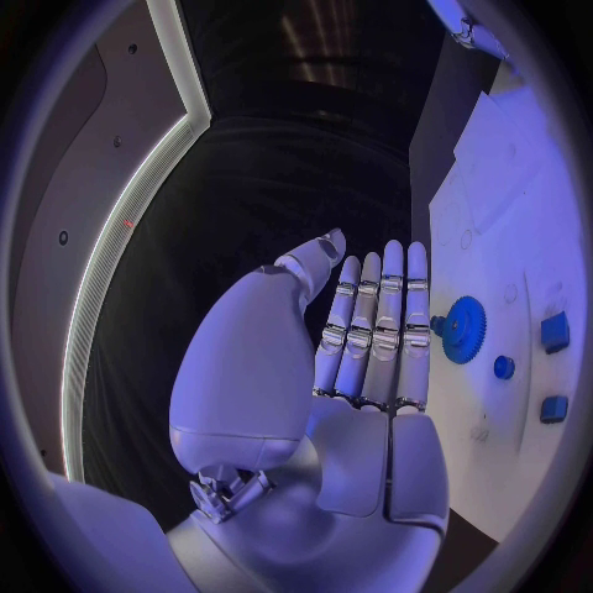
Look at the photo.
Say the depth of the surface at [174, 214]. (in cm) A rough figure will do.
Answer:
Roughly 79 cm.
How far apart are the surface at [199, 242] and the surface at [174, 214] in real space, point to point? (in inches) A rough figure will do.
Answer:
13 in or so.
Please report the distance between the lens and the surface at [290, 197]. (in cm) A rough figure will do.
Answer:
70 cm, roughly.
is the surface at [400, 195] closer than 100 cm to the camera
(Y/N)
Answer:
Y
